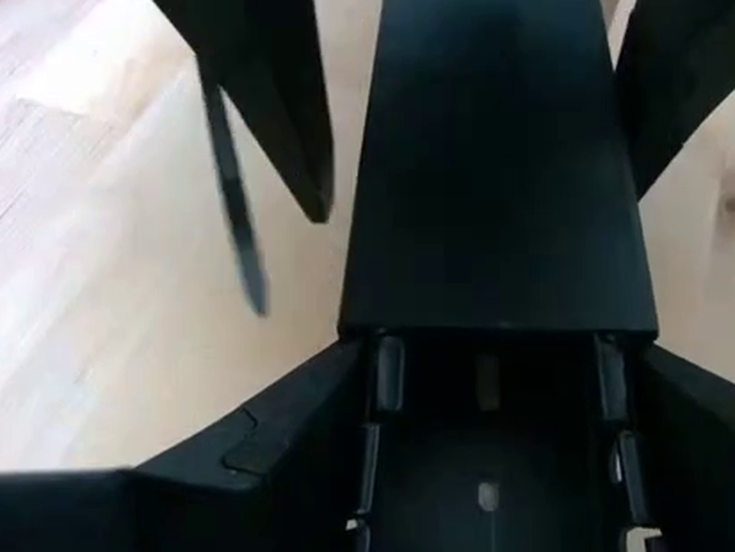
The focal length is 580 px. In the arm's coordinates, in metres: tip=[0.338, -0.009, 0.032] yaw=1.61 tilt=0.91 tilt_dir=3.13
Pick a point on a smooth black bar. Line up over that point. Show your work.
Smooth black bar: pixel (497, 246)
Where the gripper would land: (500, 368)
Offset right in the image ≈ -0.004 m
Offset up in the image ≈ 0.011 m
Image right, in the arm's axes = (cos(yaw), sin(yaw)) = (cos(1.61), sin(1.61)) = (-0.039, 0.999)
Image up, in the arm's axes = (-sin(yaw), cos(yaw)) = (-0.999, -0.039)
Move = offset right × image right + offset up × image up = -0.004 × (-0.039, 0.999) + 0.011 × (-0.999, -0.039) = (-0.011, -0.004) m
New position = tip + move = (0.338, -0.009) + (-0.011, -0.004) = (0.327, -0.013) m
Length of the move = √((-0.011)² + (-0.004)²) = 0.012 m
Lined up before the move (within 0.02 m)? 0.012 < 0.02, so yes
